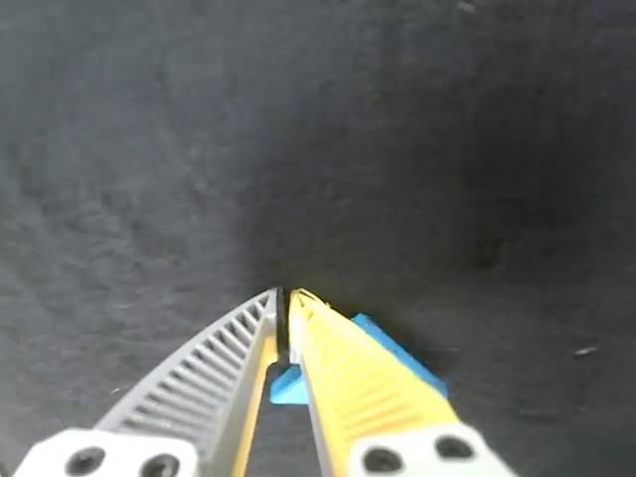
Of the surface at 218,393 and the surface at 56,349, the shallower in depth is the surface at 218,393.
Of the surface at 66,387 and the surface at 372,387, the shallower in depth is the surface at 372,387.
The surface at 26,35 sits 10.1cm from the camera.
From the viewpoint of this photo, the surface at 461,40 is 9.5cm away.
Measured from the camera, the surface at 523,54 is 9.5cm away.
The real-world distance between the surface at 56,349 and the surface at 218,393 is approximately 9.1cm.
